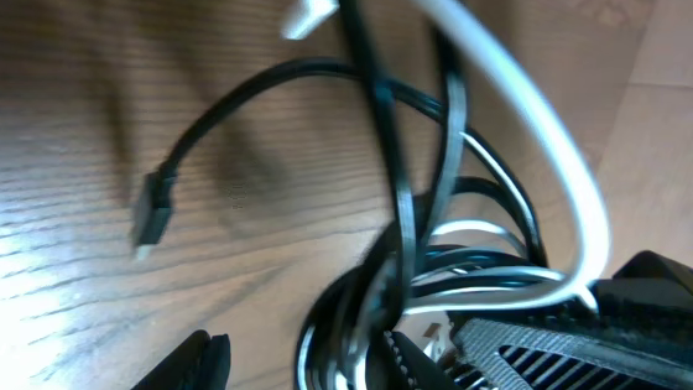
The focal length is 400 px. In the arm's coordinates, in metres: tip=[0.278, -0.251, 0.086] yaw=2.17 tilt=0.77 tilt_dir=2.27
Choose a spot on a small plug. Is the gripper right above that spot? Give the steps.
Small plug: at (155, 207)
Going straight down, the gripper lands at: (129, 230)
Error right in the picture ≈ 0.012 m
Error up in the picture ≈ 0.007 m
Picture right, in the arm's axes = (cos(yaw), sin(yaw)) = (cos(2.17), sin(2.17)) = (-0.564, 0.826)
Picture up, in the arm's axes = (-sin(yaw), cos(yaw)) = (-0.826, -0.564)
Move = error right × picture right + error up × picture up = 0.012 × (-0.564, 0.826) + 0.007 × (-0.826, -0.564) = (-0.013, 0.006) m
Goal = tip + move = (0.278, -0.251) + (-0.013, 0.006) = (0.265, -0.245) m
Distance to move = √((-0.013)² + 0.006²) = 0.014 m
Lined up (within 0.02 m)? 0.014 < 0.02, so yes
